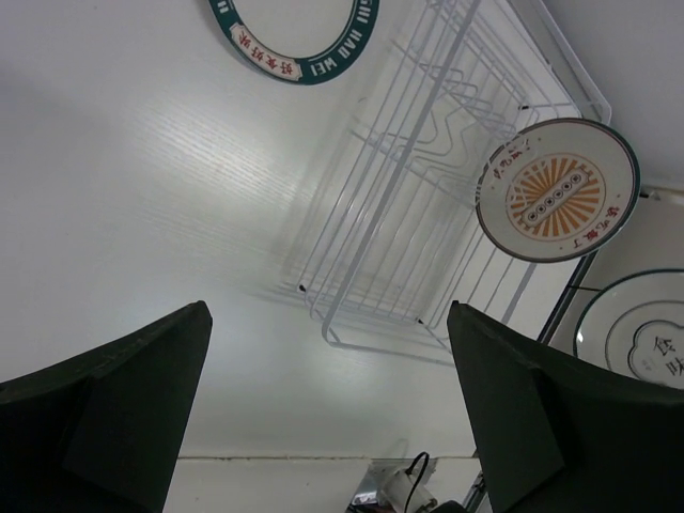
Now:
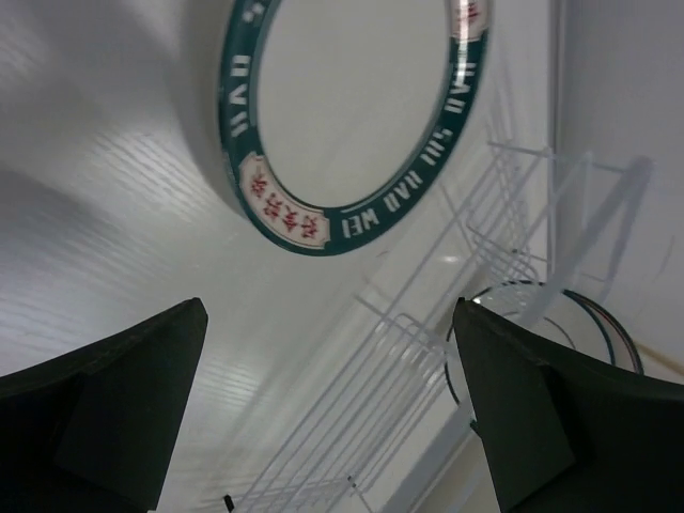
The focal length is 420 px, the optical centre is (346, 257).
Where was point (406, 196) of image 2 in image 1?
[353, 46]
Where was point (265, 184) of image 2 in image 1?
[249, 41]
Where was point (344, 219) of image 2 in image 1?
[311, 65]
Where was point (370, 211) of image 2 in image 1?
[329, 59]
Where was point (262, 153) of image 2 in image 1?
[242, 24]
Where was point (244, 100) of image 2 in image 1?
out of view
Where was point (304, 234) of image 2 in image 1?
[283, 71]
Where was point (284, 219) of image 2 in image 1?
[267, 62]
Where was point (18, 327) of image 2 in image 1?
[154, 118]
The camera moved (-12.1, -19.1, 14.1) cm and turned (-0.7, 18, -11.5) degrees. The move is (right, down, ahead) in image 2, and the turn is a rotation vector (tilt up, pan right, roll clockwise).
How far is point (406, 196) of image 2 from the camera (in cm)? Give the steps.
Same point in image 1: (353, 46)
Lens distortion: small
With the camera's turn undone = (353, 46) rotated by (0.7, -18, 11.5) degrees = (263, 26)
Disparity in y = 26 − 196 = -170 px
Pixels from centre = 26 − 257 = -231 px
Depth = (focal length × move down − pixels from centre × move ahead) ÷ disparity = (420 × (-19.1) − (-231) × 14.1) ÷ (-170) = (-8022 − (-3257.1)) ÷ (-170) = -4764.9 ÷ (-170) = 28.0 cm
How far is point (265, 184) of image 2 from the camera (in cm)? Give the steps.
Same point in image 1: (249, 41)
Lens distortion: small
With the camera's turn undone = (249, 41) rotated by (0.7, -18, 11.5) degrees = (148, -22)
Disparity in y = -22 − 184 = -206 px
Pixels from centre = -22 − 257 = -279 px
Depth = (focal length × move down − pixels from centre × move ahead) ÷ disparity = (420 × (-19.1) − (-279) × 14.1) ÷ (-206) = (-8022 − (-3933.9)) ÷ (-206) = -4088.1 ÷ (-206) = 19.8 cm
